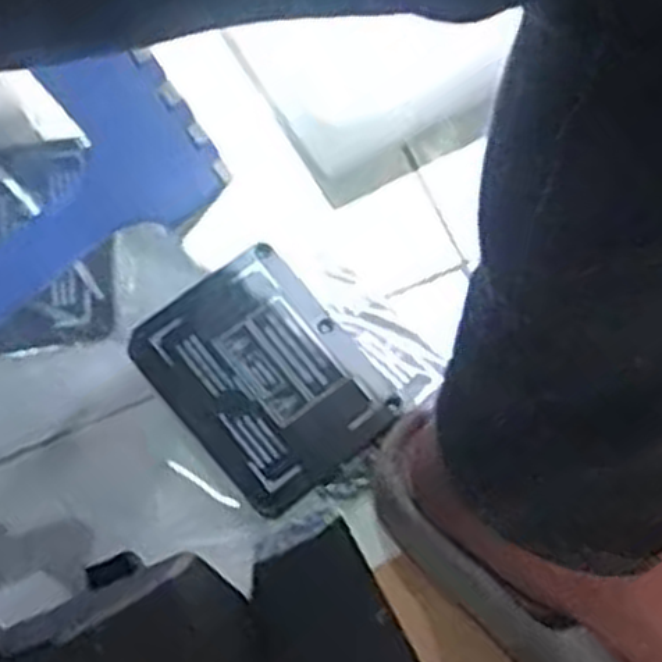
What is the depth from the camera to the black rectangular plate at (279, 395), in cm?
64.3
